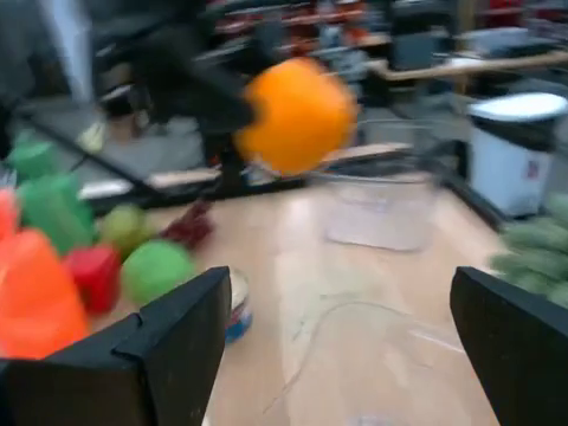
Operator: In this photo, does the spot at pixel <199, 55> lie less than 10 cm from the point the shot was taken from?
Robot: No.
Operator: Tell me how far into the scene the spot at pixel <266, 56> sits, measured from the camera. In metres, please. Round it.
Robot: 0.31 m.
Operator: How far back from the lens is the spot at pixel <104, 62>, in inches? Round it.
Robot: 9 in.
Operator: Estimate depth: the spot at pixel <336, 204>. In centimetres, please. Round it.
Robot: 51 cm.
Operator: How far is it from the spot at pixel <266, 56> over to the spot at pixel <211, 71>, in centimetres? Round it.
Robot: 7 cm.
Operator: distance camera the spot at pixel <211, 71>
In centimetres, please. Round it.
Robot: 25 cm.
